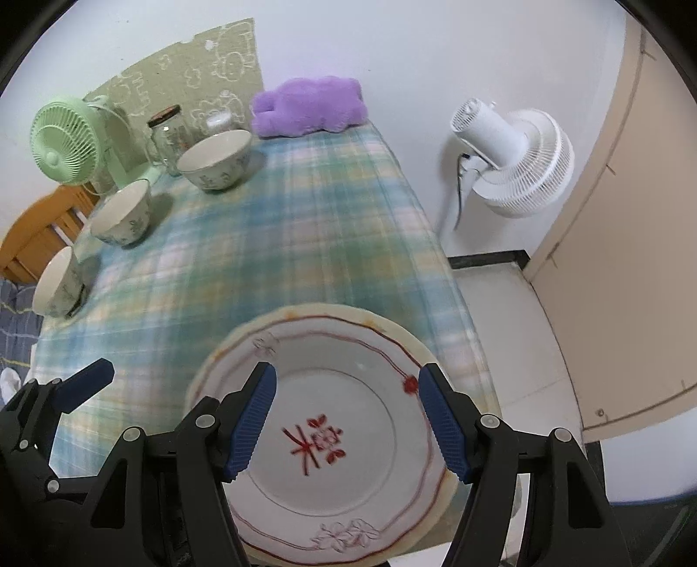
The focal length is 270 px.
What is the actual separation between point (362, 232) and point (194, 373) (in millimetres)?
237

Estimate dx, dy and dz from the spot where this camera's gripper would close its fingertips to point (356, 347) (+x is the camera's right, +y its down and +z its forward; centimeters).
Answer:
(0.5, -0.1, 6.1)

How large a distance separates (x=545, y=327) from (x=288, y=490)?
1260 mm

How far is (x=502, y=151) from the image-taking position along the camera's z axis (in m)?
0.421

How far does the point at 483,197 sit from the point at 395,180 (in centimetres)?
28.7

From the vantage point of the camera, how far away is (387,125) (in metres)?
0.548

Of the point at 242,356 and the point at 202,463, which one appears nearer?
the point at 202,463

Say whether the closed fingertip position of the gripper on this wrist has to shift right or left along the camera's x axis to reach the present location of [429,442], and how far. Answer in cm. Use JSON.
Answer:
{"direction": "right", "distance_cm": 5.3}

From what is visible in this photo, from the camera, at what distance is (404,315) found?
9.78 inches

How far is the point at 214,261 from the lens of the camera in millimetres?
294

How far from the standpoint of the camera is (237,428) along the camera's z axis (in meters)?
0.073

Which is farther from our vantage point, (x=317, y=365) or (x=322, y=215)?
(x=322, y=215)

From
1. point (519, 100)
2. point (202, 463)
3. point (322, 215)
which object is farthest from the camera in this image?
point (519, 100)

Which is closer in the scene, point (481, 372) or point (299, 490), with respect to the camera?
point (299, 490)

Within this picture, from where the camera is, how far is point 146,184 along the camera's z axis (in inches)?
11.92

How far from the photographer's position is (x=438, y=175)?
0.694 meters

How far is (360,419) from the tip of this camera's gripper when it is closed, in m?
0.071

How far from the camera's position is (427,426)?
6.18 inches

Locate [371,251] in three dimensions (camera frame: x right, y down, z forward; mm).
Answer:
(26, -51, 290)

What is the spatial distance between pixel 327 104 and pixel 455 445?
536mm

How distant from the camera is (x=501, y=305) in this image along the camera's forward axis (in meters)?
1.056

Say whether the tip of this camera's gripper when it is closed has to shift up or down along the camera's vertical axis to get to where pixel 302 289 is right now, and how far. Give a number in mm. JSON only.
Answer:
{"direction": "up", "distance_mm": 46}

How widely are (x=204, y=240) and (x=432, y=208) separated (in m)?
0.711

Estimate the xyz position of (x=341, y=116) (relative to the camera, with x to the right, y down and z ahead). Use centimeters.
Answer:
(-1.0, -34.7, 42.8)

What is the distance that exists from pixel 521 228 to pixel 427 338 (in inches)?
40.65

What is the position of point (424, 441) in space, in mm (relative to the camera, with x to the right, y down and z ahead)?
(51, 94, 154)

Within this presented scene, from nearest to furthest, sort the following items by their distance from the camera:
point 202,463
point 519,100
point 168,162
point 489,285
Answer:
point 202,463, point 168,162, point 519,100, point 489,285
